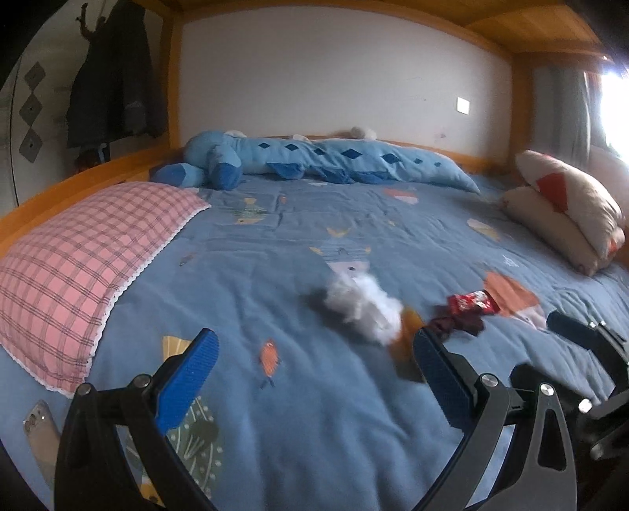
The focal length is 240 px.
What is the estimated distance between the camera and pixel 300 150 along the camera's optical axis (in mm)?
940

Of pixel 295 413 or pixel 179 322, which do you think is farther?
pixel 179 322

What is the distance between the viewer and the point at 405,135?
1.072 meters

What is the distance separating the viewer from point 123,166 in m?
0.610

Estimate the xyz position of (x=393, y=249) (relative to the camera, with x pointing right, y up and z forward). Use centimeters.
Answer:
(16.1, 2.7, 48.4)

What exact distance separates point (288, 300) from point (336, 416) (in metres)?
0.180

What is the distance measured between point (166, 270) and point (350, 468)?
0.402 m

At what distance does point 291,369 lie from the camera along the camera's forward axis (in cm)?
23.9

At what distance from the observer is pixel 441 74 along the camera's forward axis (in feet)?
2.889

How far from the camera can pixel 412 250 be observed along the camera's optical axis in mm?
486

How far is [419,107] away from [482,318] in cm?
117.4

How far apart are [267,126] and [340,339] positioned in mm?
1076

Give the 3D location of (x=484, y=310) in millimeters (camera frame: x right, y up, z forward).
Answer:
(260, -74, 302)

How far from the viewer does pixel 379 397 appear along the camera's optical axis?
0.688ft

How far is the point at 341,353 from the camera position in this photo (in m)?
0.259

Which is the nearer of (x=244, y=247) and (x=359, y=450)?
(x=359, y=450)

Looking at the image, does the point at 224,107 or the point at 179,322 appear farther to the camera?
the point at 224,107
